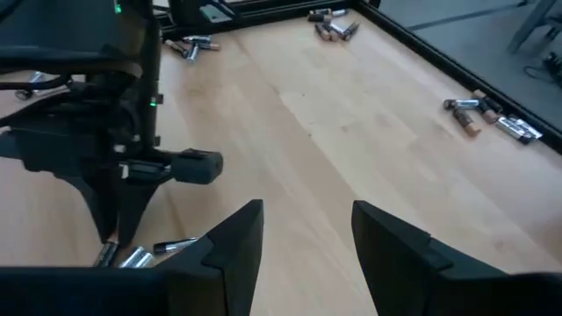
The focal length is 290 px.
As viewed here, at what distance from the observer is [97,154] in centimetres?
19.1

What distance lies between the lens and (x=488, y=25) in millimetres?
2567

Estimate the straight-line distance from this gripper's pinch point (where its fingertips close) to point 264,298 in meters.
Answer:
0.18

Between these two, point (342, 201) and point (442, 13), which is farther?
point (442, 13)

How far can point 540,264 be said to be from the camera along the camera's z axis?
0.945 ft

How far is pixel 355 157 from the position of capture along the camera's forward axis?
0.36 meters

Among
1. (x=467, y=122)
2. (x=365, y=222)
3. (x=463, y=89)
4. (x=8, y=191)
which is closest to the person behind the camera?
(x=365, y=222)

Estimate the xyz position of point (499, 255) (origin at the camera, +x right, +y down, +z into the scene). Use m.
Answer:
(0.224, 0.100, 0.291)

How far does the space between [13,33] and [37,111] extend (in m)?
0.06

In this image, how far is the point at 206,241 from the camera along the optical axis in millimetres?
70

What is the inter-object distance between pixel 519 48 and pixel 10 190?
10.335ft

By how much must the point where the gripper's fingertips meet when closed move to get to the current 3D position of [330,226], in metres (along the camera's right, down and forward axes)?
(0.040, 0.052, 0.191)

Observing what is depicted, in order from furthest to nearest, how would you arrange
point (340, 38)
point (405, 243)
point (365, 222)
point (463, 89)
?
point (340, 38) > point (463, 89) > point (365, 222) > point (405, 243)

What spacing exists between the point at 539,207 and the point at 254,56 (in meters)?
0.45

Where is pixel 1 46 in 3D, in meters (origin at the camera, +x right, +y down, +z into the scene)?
(-0.142, -0.057, 0.142)

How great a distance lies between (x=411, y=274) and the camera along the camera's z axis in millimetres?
66

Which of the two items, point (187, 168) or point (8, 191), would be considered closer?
point (187, 168)

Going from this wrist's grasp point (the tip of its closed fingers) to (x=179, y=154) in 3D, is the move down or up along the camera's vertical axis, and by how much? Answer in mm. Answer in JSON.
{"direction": "up", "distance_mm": 22}

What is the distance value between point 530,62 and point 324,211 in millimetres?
2772

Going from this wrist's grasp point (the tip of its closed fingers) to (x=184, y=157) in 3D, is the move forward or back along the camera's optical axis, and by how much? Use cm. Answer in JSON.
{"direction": "forward", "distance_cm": 12.2}

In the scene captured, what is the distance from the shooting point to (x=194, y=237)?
0.28 m

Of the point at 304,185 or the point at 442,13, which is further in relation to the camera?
the point at 442,13

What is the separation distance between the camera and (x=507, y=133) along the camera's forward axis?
16.14 inches

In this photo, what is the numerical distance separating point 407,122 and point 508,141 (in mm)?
143

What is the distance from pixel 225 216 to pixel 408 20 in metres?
2.83

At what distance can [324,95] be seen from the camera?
1.439 feet

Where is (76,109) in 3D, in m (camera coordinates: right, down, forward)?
(-0.143, -0.035, 0.195)
